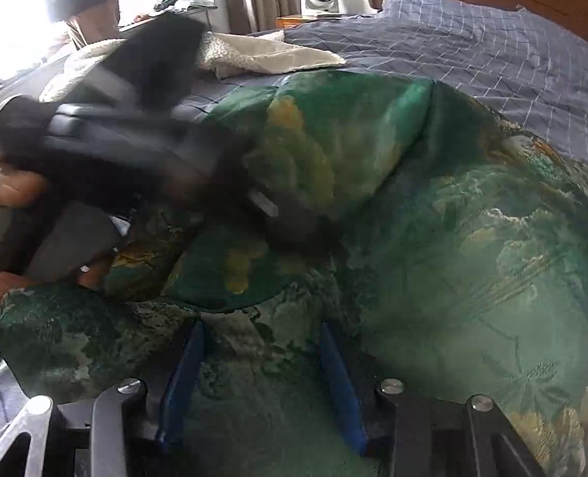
greater camera distance (the cream blanket at x=265, y=53, point x=72, y=253): The cream blanket at x=265, y=53.
point x=408, y=449 range from camera: 55 mm.
point x=281, y=433 depth value: 91 mm.
point x=222, y=413 observed depth: 95 mm.
range to point x=351, y=255: 134 mm.
lens-to-point x=275, y=115 distance: 130 mm.
point x=364, y=256 depth estimate: 132 mm.
est. distance point x=275, y=115 to the cream blanket at x=265, y=53: 413 mm.
